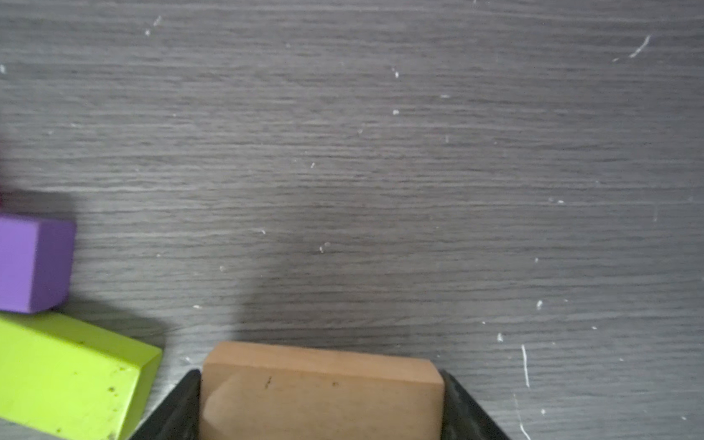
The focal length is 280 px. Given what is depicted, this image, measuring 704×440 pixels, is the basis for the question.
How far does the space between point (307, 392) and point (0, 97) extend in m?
0.153

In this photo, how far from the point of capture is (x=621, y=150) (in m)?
0.129

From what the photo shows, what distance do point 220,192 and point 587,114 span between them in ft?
0.515

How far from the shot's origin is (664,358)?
0.130 m

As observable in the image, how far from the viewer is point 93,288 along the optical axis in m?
0.102

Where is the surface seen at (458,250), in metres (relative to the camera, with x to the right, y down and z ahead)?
(0.044, 0.012, 0.120)

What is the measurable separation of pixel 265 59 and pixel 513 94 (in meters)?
0.104

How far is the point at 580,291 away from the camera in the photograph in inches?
4.96

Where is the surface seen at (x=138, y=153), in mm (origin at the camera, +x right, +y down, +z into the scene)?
(-83, -24, 105)

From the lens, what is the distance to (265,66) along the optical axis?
4.38 inches

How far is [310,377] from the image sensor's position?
0.273 feet

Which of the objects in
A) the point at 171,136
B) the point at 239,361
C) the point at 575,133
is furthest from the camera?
the point at 575,133

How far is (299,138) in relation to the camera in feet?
0.369

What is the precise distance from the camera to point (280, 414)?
82 millimetres

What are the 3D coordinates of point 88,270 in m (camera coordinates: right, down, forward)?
(-0.102, 0.018, 0.102)

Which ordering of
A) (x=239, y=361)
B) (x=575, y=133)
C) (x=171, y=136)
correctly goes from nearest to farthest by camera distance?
(x=239, y=361) → (x=171, y=136) → (x=575, y=133)

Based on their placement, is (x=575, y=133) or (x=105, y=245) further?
(x=575, y=133)

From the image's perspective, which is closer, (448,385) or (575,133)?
(448,385)

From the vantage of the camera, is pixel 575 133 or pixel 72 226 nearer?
pixel 72 226

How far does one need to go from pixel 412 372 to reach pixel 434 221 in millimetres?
55

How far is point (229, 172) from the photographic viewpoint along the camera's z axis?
4.29 inches

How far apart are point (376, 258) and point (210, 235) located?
0.067 meters

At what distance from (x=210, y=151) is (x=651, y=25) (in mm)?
193
